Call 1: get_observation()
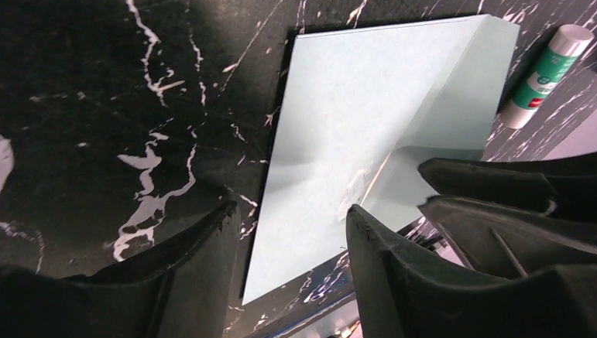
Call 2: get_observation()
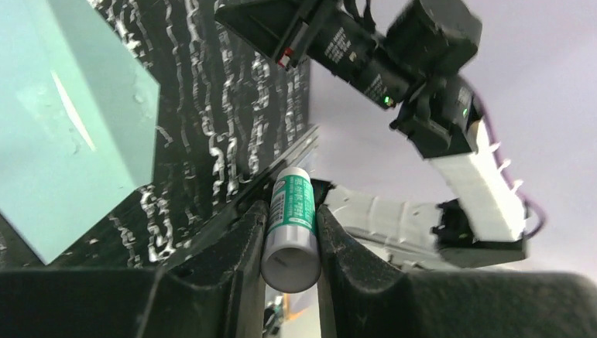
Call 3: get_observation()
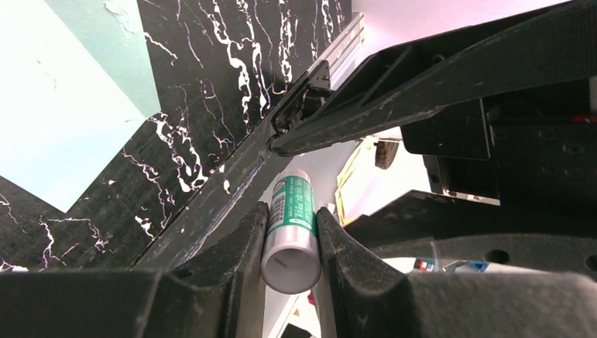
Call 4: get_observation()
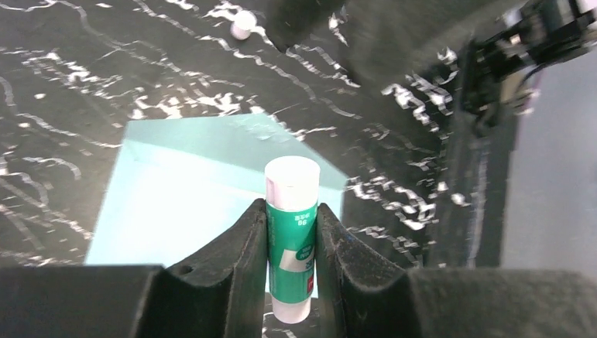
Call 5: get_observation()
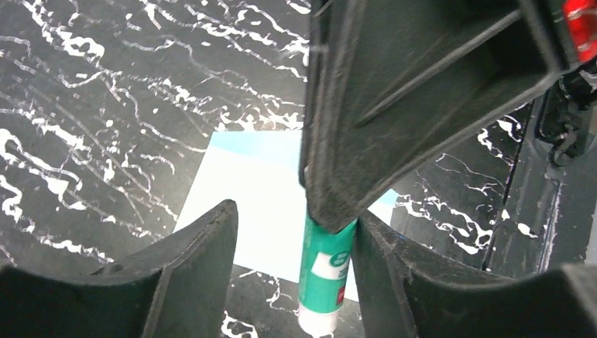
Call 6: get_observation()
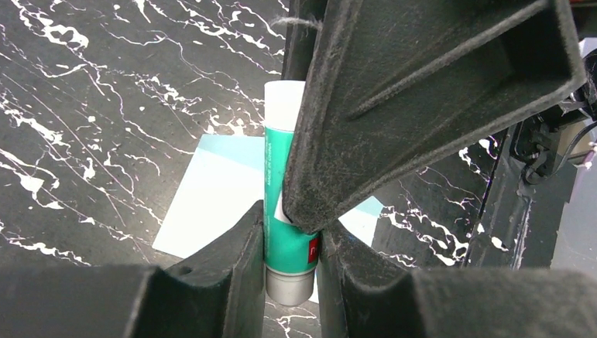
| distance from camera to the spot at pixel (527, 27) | 7.7 centimeters. |
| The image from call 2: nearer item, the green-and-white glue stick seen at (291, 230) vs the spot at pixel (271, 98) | The green-and-white glue stick seen at (291, 230). |
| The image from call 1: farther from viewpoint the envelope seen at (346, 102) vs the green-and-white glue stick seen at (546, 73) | The green-and-white glue stick. |
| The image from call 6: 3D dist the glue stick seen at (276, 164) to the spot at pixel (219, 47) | 33.7 centimeters. |
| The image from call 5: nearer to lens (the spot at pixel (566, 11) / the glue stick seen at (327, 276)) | The spot at pixel (566, 11). |
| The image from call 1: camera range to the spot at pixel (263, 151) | 13.8 centimeters. |
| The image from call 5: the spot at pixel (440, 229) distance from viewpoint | 39.1 centimeters. |
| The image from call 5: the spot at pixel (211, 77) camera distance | 38.8 centimeters. |
